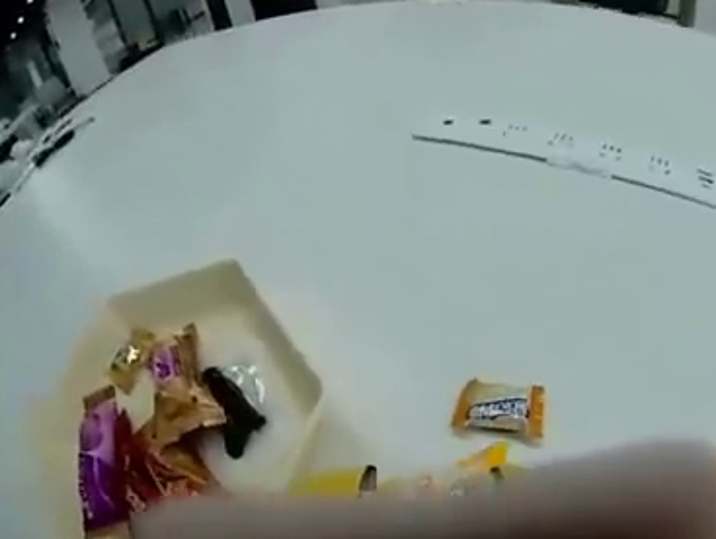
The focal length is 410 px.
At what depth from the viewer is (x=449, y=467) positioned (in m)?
0.16

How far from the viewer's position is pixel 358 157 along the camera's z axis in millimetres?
353

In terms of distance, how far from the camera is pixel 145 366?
23.8cm

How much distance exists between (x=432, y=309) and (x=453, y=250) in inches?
1.79

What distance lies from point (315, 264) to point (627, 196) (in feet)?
0.73

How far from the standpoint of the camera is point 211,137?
19.07 inches

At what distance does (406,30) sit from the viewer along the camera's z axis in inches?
24.78

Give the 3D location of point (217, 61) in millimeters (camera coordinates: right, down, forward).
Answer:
(-341, -468, 829)

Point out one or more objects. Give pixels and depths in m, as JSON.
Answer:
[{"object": "orange wrapped snack", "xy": [500, 407], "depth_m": 0.168}, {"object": "tray", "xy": [258, 321], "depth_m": 0.224}]

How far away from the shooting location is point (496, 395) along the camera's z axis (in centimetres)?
17.3

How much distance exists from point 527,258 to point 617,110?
22.6 cm

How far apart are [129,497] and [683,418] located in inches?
10.64

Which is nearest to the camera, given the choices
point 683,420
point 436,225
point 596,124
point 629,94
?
point 683,420

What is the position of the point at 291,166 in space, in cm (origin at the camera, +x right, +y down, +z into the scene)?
(-6.3, -9.3, 37.1)

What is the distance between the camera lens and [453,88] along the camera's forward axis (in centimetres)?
40.9

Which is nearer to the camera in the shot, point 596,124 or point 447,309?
point 447,309

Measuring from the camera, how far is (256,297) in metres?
0.22

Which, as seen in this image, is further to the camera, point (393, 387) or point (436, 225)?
point (436, 225)
